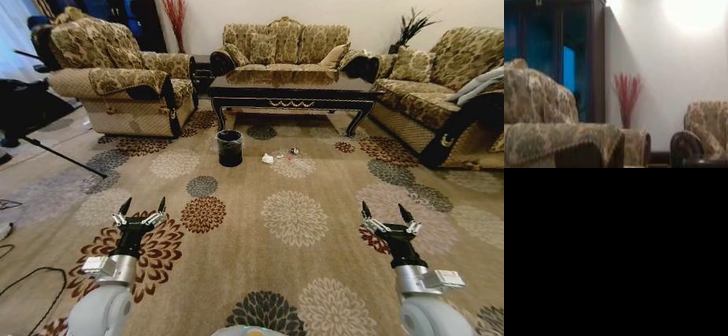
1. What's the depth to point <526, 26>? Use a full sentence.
The depth at point <526, 26> is 13.3 ft.
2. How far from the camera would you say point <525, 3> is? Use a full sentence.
By my estimate, point <525, 3> is 13.2 ft from the camera.
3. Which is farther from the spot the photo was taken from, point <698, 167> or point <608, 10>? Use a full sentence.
Given point <698, 167> and point <608, 10>, the farther one from the lens is point <608, 10>.
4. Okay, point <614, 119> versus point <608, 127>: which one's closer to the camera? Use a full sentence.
Between point <614, 119> and point <608, 127>, the one closer to the camera is point <608, 127>.
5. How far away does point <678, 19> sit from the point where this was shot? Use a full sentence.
The range from the camera to point <678, 19> is 12.4 ft.
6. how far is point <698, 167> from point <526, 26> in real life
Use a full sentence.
Between point <526, 26> and point <698, 167>, the distance is 10.3 ft.
